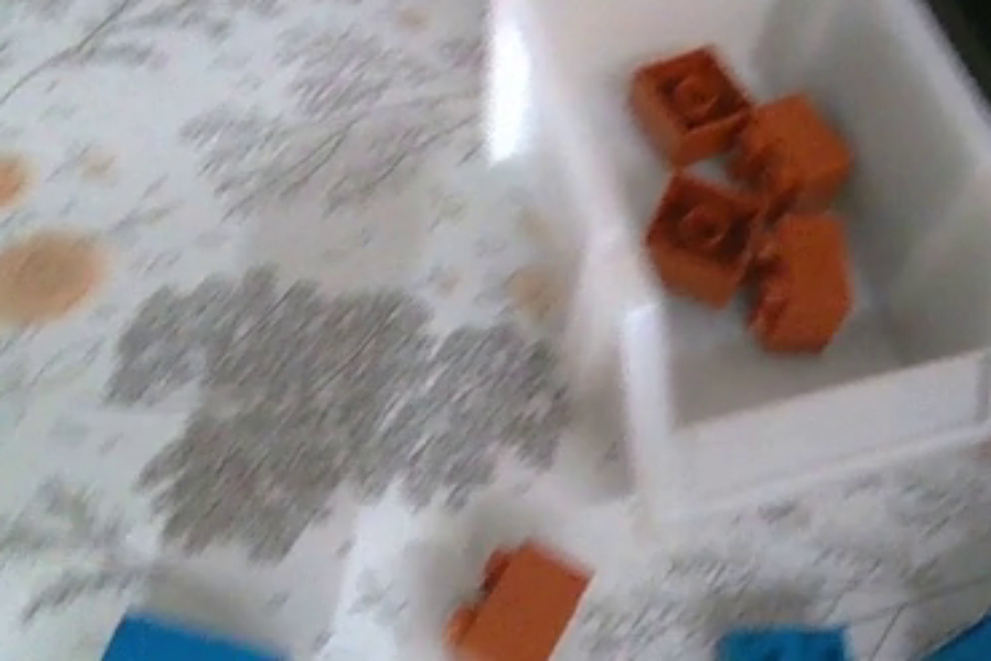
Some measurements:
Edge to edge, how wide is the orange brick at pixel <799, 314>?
Best guess: 0.027 m.
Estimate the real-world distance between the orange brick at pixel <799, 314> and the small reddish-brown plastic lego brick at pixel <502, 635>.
Looks like 0.129 m.
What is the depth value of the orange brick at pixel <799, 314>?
Maybe 0.310 m.
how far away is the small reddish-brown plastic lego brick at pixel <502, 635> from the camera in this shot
Roughly 0.246 m.
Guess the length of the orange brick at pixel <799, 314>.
Somewhere around 0.042 m.
